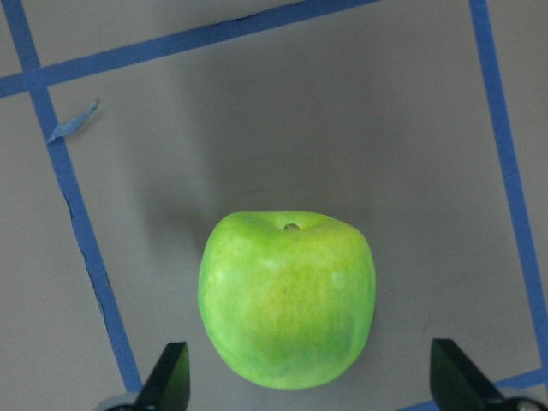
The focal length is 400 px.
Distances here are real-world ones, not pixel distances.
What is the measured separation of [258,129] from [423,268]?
0.400 ft

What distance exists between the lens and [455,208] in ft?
0.73

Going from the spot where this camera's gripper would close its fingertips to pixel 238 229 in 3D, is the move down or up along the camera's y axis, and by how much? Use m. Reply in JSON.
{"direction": "up", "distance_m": 0.048}

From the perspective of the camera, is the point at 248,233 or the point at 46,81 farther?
the point at 46,81

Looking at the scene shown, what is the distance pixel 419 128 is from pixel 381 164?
0.03 m

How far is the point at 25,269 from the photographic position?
0.705ft

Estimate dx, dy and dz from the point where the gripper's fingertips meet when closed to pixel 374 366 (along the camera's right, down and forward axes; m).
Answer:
(0.045, 0.036, 0.072)

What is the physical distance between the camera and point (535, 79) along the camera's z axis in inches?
8.57

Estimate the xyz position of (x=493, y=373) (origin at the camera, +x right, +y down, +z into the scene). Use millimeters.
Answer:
(130, 100, 237)

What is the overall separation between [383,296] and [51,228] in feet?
0.61

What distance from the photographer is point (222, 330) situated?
165 mm

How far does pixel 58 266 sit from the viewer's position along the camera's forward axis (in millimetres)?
216

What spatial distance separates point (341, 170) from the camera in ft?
0.71

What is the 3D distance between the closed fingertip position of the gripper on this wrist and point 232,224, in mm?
61

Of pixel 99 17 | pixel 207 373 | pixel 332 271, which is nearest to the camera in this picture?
pixel 332 271

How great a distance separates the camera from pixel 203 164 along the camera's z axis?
0.21 meters

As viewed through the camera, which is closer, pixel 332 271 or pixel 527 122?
pixel 332 271

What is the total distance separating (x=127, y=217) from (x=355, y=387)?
0.535ft

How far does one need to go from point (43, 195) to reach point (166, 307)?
0.292 ft

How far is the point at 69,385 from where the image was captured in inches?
8.75

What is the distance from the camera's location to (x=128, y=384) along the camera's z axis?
0.22 meters

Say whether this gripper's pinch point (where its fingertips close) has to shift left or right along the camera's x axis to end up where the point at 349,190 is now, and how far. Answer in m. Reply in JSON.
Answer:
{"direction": "right", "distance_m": 0.028}

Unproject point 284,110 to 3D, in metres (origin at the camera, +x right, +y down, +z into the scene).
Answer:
(0.005, -0.052, 0.213)

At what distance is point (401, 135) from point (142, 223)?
14.9 centimetres

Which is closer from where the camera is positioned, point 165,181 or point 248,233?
point 248,233

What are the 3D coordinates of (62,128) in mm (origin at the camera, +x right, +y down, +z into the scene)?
(-112, -41, 208)

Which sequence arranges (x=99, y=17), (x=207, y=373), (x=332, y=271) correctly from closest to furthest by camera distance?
(x=332, y=271) < (x=99, y=17) < (x=207, y=373)
